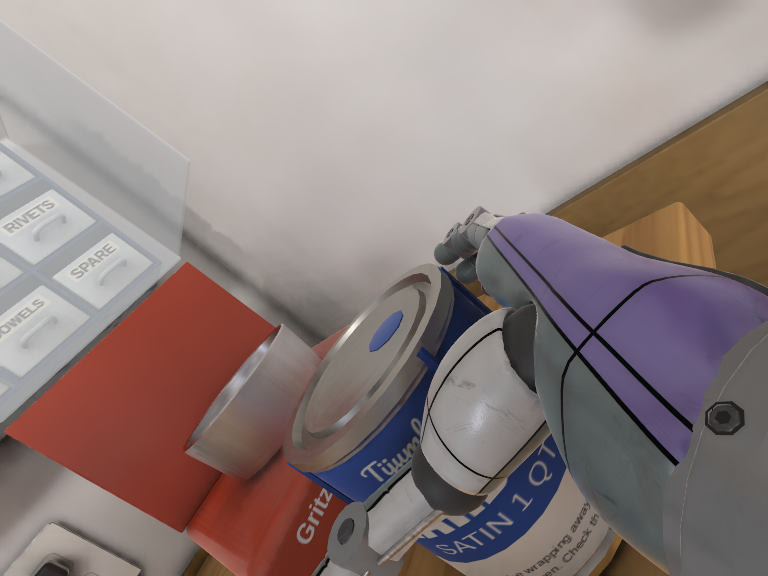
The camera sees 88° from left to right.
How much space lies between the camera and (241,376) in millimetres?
436

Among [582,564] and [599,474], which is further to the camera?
[582,564]

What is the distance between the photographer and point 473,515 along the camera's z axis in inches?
5.81

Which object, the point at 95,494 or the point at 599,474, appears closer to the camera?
the point at 599,474

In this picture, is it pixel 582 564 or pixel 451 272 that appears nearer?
pixel 582 564

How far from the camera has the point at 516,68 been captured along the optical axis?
31.0 centimetres

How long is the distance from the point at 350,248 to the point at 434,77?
257mm

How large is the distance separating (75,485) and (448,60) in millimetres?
661

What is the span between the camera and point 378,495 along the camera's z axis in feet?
0.373

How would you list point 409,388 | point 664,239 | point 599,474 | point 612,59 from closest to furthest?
1. point 599,474
2. point 409,388
3. point 664,239
4. point 612,59

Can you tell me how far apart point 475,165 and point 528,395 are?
1.099 feet

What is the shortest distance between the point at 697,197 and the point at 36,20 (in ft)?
2.426

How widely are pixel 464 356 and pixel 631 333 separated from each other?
0.038m

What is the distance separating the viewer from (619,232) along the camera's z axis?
0.299 metres

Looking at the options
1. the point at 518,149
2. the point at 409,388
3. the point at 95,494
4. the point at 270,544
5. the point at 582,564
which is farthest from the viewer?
the point at 95,494

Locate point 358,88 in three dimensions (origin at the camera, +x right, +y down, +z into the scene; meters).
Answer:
(-0.024, -0.189, 0.375)

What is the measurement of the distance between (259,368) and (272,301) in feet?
1.447

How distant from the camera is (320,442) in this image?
15.8 cm

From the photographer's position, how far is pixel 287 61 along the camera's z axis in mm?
386

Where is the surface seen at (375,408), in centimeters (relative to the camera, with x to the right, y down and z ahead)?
(-0.3, 4.0, 13.1)

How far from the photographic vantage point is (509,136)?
0.349 m

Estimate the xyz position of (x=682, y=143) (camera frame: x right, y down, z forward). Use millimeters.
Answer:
(218, -106, 289)

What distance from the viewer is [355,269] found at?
573 millimetres
